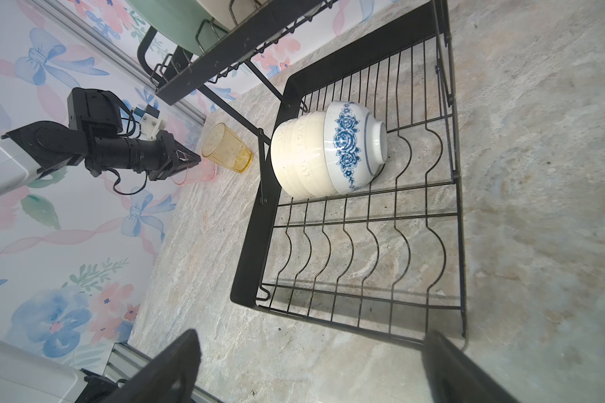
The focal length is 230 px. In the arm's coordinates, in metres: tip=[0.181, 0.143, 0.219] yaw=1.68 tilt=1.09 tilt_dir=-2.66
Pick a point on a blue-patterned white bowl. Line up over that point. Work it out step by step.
Blue-patterned white bowl: pixel (356, 135)
Spot straight below the gripper: (421, 344)
Error right in the picture ≈ -0.005 m
Error up in the picture ≈ 0.195 m
Picture right, in the arm's axes = (cos(yaw), sin(yaw)) = (cos(1.68), sin(1.68)) = (-0.109, 0.994)
Picture up, in the arm's axes = (-sin(yaw), cos(yaw)) = (-0.994, -0.109)
Move = error right * picture right + error up * picture up = -0.005 * (-0.109, 0.994) + 0.195 * (-0.994, -0.109) = (-0.193, -0.026) m
New position = tip + move = (0.181, 0.143) + (-0.193, -0.026) = (-0.012, 0.117) m
Distance to move = sqrt((-0.193)^2 + (-0.026)^2) = 0.195 m
Already lined up (within 0.02 m)? 0.195 >= 0.02, so no
